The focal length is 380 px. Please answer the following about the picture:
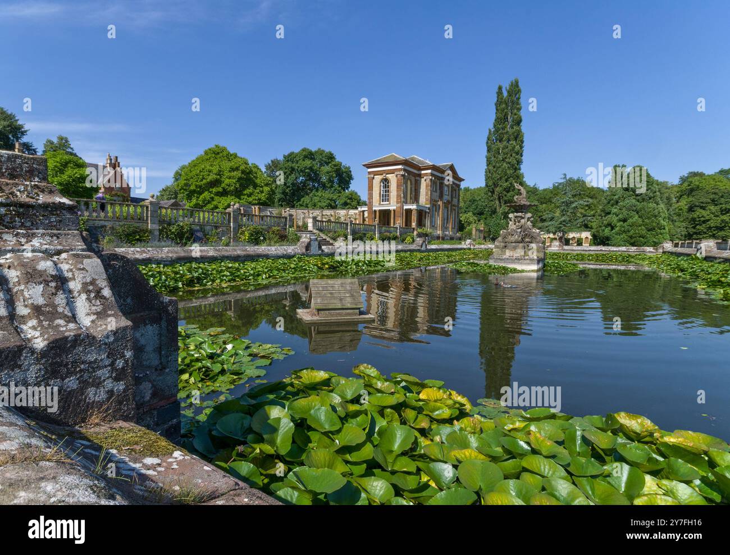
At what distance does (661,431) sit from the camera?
305 cm

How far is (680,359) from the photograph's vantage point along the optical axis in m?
5.63

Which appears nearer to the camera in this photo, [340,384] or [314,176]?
[340,384]

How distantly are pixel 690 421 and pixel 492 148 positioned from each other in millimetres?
49310

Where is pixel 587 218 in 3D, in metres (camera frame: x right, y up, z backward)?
(29.63, 7.81, -50.78)

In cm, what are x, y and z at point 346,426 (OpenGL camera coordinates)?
(-14, -108, -276)

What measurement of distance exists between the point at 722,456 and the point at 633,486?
87 centimetres

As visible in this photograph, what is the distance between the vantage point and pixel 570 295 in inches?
478

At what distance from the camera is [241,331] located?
705 cm

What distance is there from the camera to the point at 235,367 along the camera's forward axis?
501 cm

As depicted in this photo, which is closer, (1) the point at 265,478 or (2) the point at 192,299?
(1) the point at 265,478

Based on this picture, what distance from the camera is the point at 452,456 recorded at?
259cm

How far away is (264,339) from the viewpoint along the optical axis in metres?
6.60

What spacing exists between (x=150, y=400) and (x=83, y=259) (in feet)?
3.91

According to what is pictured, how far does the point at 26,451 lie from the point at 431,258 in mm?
26563

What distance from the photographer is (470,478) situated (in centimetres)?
228

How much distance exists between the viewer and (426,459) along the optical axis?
2.72 metres

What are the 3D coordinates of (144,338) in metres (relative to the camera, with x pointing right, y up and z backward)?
(-1.65, -0.45, -2.85)

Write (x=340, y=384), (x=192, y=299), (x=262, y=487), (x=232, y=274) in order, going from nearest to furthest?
1. (x=262, y=487)
2. (x=340, y=384)
3. (x=192, y=299)
4. (x=232, y=274)

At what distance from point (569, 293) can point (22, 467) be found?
45.2ft

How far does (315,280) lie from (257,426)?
5736 mm

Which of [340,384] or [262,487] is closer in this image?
[262,487]

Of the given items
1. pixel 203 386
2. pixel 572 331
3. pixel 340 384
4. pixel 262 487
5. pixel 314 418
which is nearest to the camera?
pixel 262 487
